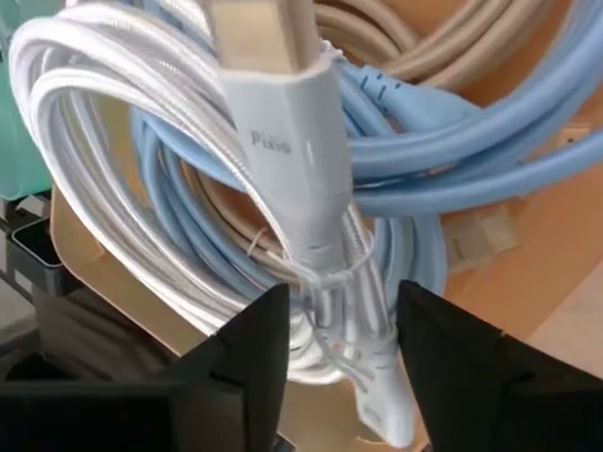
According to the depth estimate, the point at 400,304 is 4 inches from the camera.
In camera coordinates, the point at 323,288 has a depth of 4 inches.
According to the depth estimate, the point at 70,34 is 4 inches from the camera.
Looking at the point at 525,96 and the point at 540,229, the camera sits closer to the point at 525,96.
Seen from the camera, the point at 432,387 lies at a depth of 3 inches.
